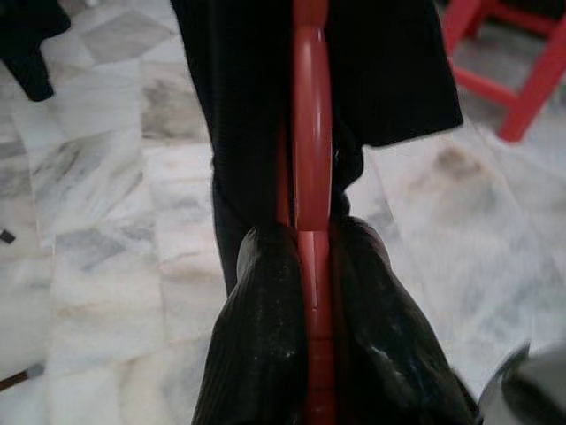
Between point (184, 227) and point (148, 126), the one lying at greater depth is point (148, 126).
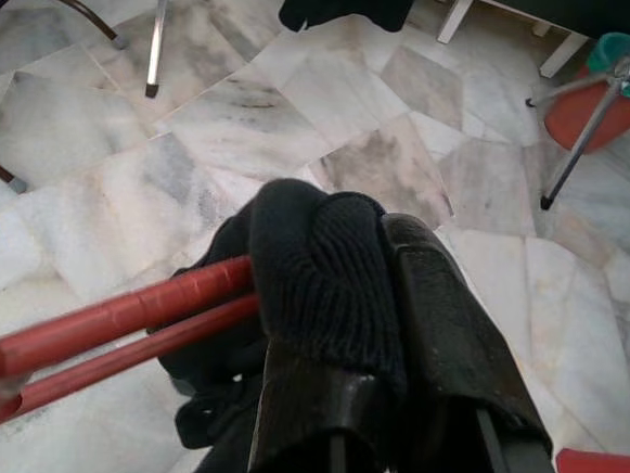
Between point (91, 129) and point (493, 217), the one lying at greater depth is point (493, 217).
